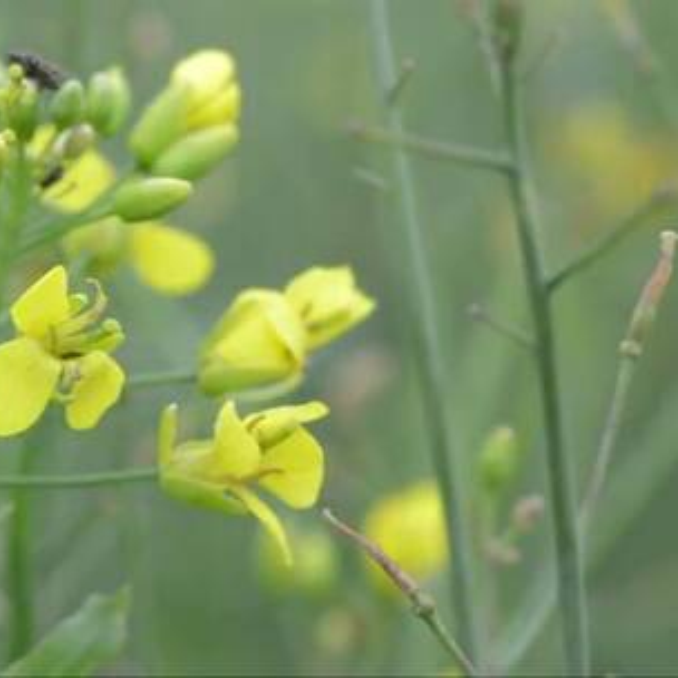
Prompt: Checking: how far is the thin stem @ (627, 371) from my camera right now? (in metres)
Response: About 0.316 m.

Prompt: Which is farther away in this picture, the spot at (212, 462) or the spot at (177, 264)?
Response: The spot at (177, 264).

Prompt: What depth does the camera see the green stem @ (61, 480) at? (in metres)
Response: About 0.314 m.

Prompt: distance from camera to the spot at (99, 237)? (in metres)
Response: About 0.344 m.

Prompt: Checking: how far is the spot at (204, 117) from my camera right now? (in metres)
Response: About 0.344 m.

